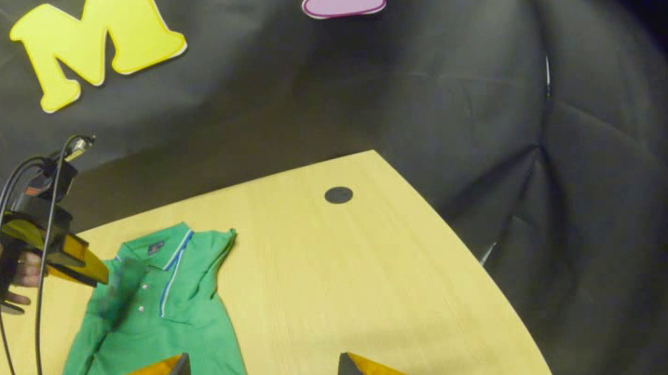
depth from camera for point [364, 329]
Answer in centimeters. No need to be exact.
It's about 32 cm away.
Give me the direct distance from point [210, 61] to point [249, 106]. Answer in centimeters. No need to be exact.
I'd say 12 cm.
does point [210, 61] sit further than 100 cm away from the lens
no
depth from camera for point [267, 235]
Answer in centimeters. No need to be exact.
Looks like 50 cm.
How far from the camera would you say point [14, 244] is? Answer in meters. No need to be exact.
Point [14, 244] sits about 0.17 m away.
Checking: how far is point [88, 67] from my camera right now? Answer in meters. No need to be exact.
Point [88, 67] sits about 0.38 m away.
